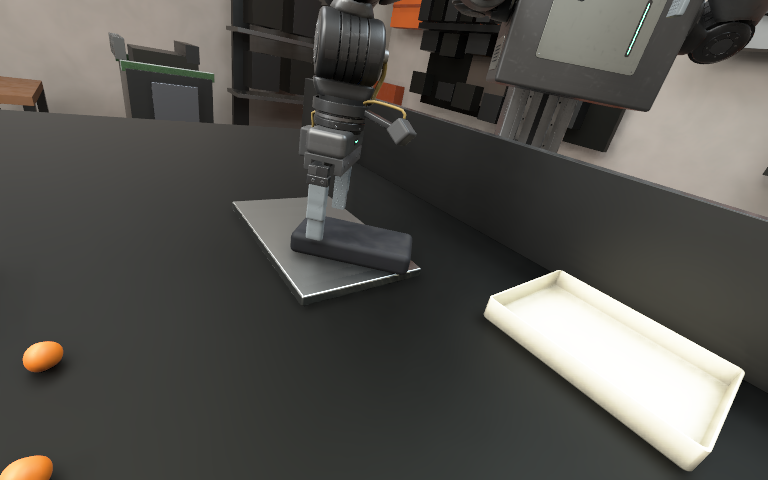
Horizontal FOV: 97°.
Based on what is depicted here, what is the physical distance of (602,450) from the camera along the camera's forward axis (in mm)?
289

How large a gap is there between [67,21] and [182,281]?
13.815ft

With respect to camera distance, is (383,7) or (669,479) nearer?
(669,479)

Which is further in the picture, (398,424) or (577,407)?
(577,407)

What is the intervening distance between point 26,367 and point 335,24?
0.396m

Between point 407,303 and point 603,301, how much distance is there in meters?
0.283

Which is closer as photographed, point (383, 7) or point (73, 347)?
point (73, 347)

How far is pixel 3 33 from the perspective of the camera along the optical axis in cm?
286.7

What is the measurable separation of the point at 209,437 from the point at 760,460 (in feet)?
1.545

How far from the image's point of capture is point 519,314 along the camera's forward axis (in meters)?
0.442

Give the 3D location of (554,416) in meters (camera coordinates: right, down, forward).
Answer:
(0.155, 0.160, 0.311)

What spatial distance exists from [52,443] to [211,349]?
11.0 centimetres

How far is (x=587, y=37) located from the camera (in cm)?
72.9

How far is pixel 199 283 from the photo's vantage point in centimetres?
38.6

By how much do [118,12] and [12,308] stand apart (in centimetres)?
422.2

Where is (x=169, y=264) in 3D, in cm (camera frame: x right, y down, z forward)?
(-25.4, 2.9, 40.7)

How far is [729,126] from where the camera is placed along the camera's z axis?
6.295 ft

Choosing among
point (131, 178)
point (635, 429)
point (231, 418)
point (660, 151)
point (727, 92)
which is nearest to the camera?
point (231, 418)

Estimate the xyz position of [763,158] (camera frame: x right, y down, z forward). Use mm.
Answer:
(2031, -436, 1835)

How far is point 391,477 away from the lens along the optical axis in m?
0.238

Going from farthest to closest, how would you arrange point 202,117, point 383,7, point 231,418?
point 383,7 → point 202,117 → point 231,418

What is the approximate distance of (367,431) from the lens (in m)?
0.265

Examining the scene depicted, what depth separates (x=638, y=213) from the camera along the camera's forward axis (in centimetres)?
46.9
